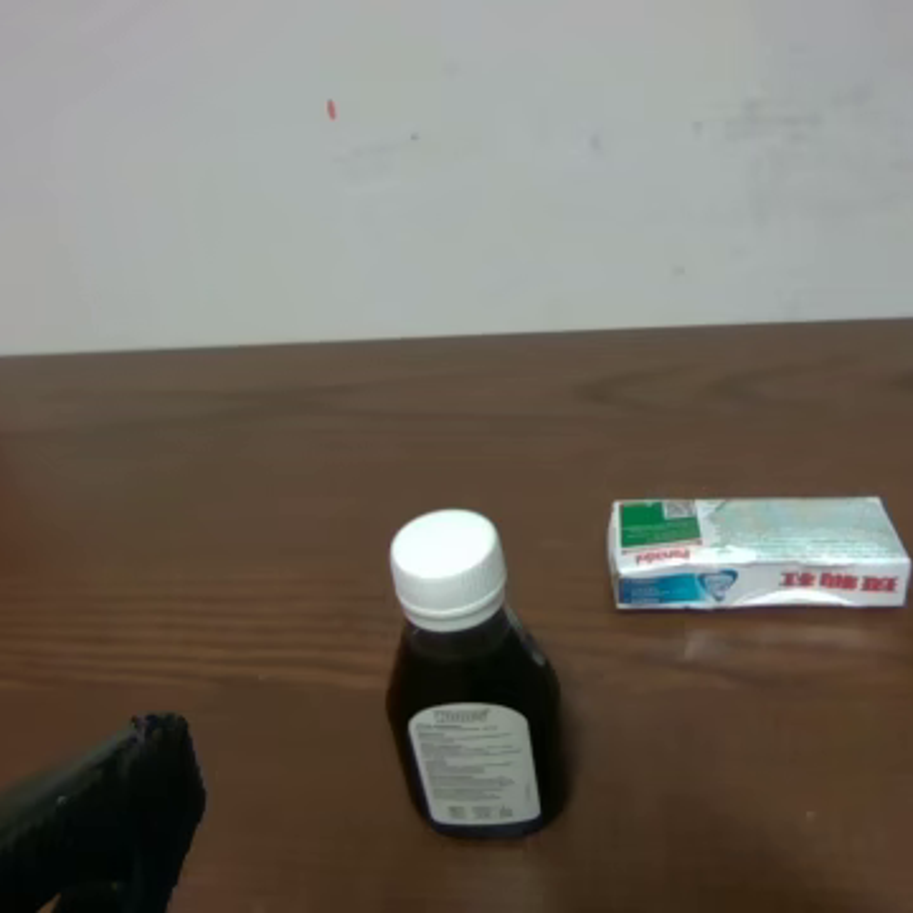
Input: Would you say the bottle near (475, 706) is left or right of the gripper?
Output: Left.
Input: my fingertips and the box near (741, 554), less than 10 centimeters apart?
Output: Nope.
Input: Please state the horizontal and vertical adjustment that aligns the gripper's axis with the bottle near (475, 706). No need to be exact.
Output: 3 centimeters left, then 9 centimeters down.
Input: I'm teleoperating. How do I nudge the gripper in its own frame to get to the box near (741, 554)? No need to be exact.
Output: 7 centimeters right, then 11 centimeters down, then 21 centimeters forward.
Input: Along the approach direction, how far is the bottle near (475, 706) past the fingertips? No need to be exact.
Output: 11 centimeters.
